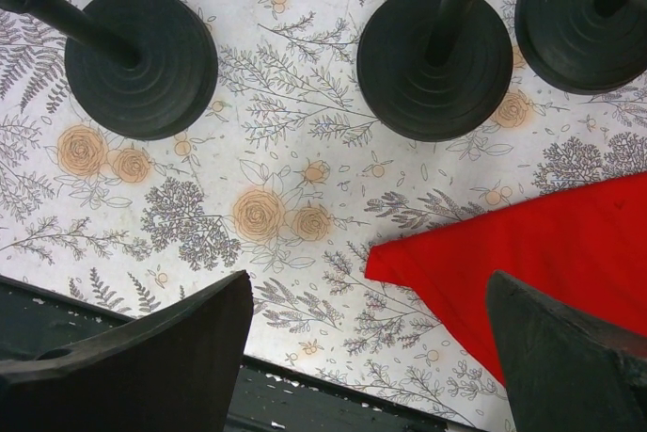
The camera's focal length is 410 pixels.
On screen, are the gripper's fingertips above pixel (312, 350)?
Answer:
Yes
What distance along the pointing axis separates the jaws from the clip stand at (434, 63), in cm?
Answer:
18.7cm
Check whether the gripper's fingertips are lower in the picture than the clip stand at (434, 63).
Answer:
Yes
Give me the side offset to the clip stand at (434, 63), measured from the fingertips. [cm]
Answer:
Right 4.5cm
